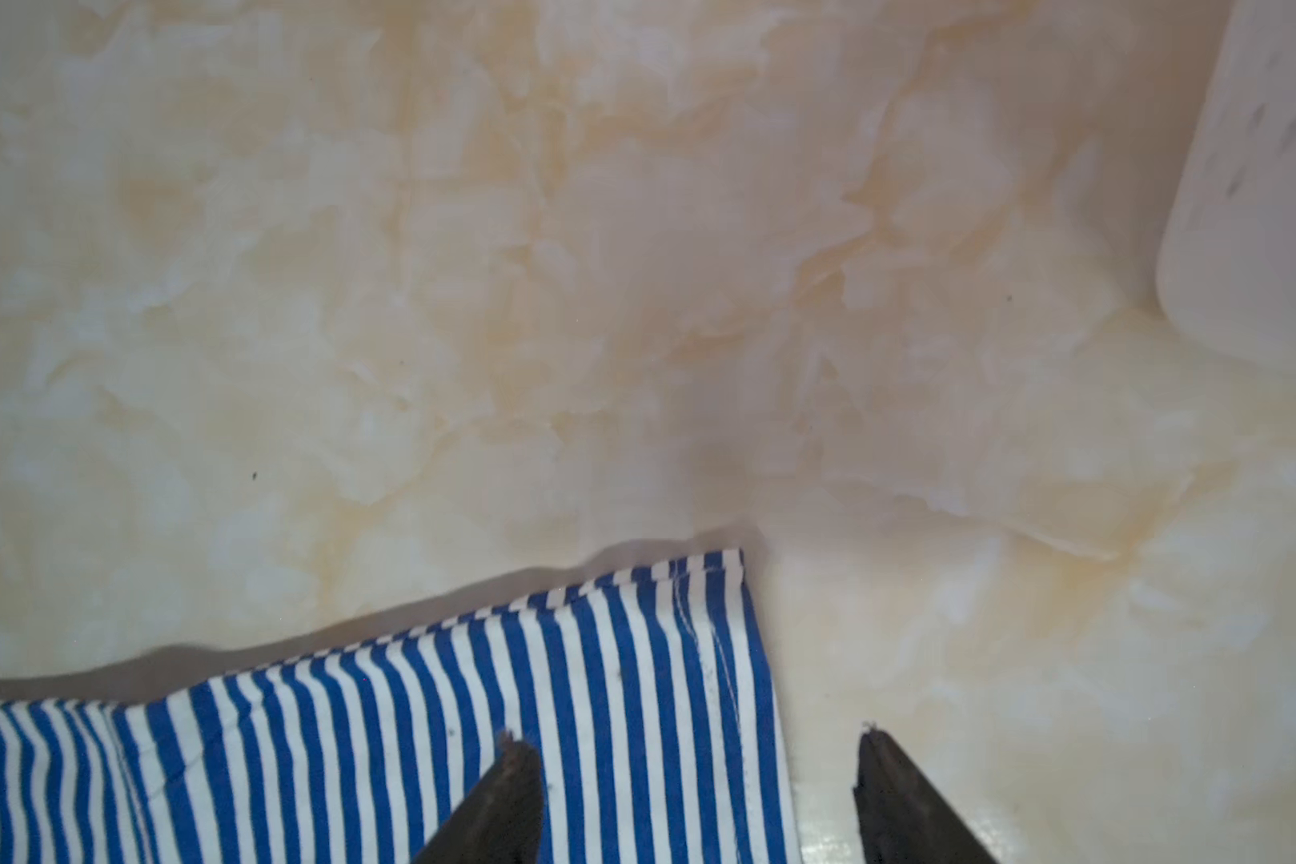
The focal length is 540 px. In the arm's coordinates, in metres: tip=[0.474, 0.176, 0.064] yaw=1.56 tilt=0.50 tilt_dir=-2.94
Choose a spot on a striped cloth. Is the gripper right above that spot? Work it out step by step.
Striped cloth: at (209, 822)
Going straight down, the gripper lands at: (715, 670)
Offset right in the image ≈ -0.143 m
Offset up in the image ≈ -0.045 m
Image right, in the arm's axes = (cos(yaw), sin(yaw)) = (cos(1.56), sin(1.56)) = (0.011, 1.000)
Image up, in the arm's axes = (-sin(yaw), cos(yaw)) = (-1.000, 0.011)
Move = offset right * image right + offset up * image up = -0.143 * (0.011, 1.000) + (-0.045) * (-1.000, 0.011) = (0.043, -0.143) m
Target = tip + move = (0.474, 0.176) + (0.043, -0.143) = (0.517, 0.033) m
Length of the move = sqrt(0.043^2 + (-0.143)^2) = 0.149 m
Lined up (within 0.02 m)? 0.149 >= 0.02, so no
